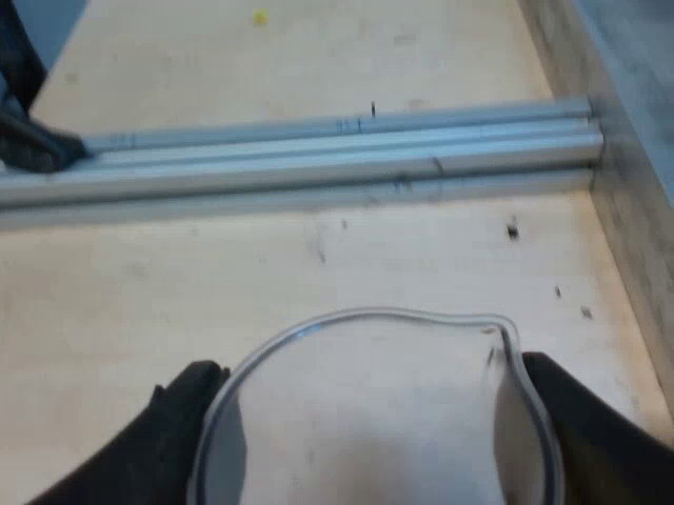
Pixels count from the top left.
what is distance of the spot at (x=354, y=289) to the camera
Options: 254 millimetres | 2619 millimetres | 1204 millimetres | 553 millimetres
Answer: 254 millimetres
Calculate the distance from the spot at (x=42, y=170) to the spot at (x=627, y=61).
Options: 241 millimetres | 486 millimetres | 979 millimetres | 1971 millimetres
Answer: 241 millimetres
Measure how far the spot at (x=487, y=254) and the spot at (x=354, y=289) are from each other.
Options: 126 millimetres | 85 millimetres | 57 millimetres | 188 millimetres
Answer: 57 millimetres
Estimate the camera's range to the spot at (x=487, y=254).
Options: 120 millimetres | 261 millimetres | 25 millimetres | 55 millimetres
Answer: 261 millimetres
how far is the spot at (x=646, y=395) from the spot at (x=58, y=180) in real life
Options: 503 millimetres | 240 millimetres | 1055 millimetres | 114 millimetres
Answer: 240 millimetres
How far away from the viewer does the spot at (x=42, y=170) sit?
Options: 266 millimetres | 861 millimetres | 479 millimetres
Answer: 266 millimetres
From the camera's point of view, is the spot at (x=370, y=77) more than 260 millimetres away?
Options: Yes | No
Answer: Yes
